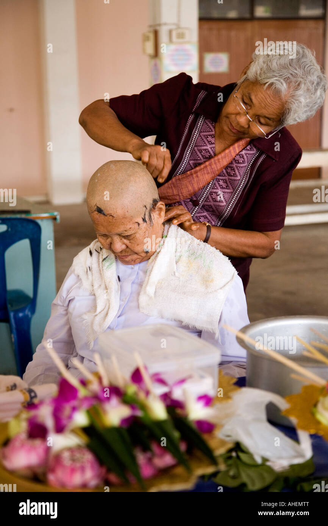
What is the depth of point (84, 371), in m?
0.999
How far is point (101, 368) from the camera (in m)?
0.993
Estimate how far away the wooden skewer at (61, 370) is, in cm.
96.3
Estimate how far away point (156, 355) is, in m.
1.071
